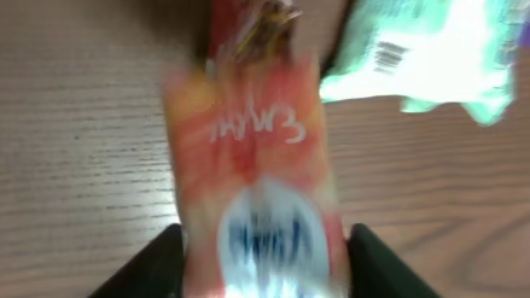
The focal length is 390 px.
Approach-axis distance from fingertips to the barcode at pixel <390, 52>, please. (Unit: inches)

Approx. 3.4 in

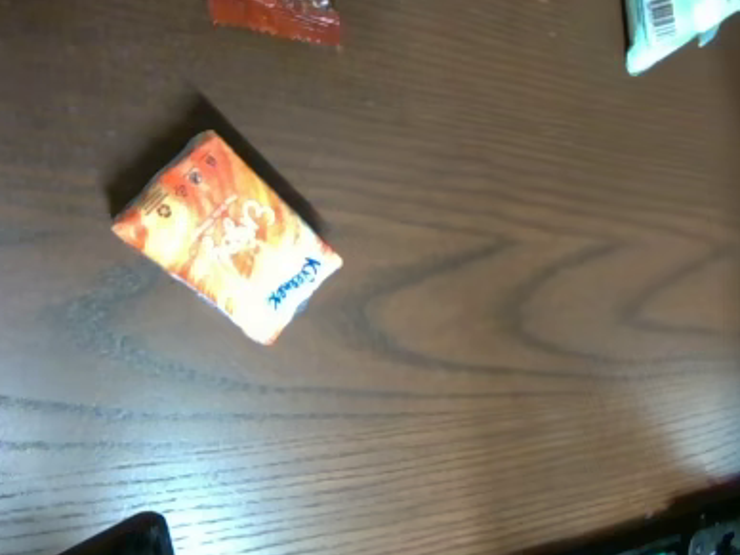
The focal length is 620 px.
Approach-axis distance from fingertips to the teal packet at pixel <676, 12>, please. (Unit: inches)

Approx. 13.6 in

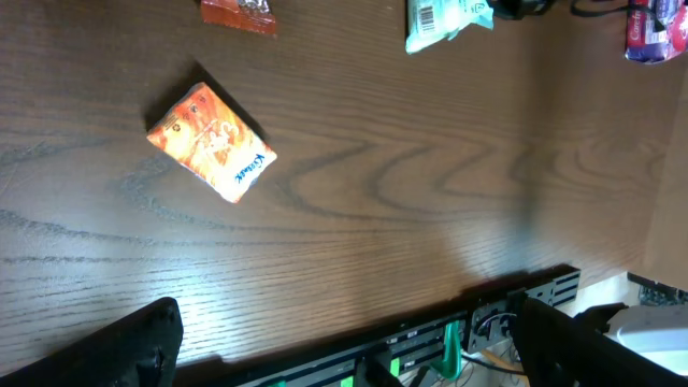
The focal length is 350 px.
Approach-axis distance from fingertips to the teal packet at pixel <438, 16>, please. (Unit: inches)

Approx. 11.9 in

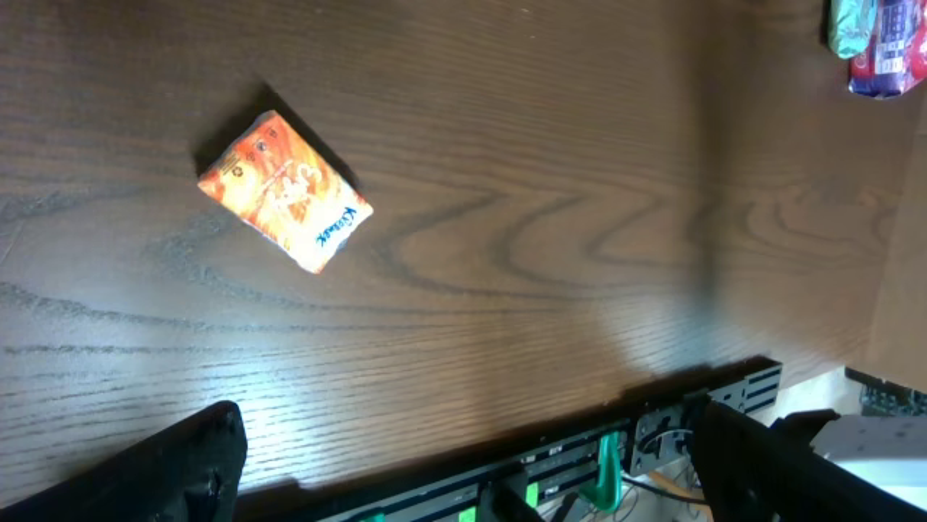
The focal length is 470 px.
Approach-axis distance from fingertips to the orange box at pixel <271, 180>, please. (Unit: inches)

Approx. 6.1 in

